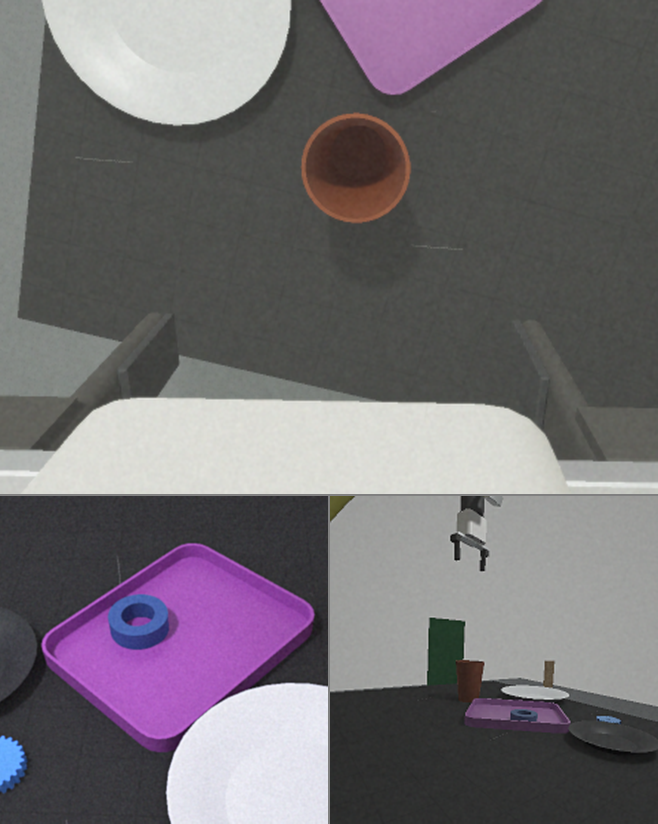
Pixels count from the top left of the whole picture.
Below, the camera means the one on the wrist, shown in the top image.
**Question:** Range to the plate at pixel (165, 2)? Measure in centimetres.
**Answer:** Looks like 48 cm.

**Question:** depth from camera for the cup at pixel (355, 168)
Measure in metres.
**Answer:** 0.51 m or so.

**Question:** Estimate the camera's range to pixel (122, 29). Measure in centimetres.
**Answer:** It's about 49 cm away.

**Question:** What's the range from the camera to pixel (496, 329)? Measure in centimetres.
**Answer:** 55 cm, roughly.

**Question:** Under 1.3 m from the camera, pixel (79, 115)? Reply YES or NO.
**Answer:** YES

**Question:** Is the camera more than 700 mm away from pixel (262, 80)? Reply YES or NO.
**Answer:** NO

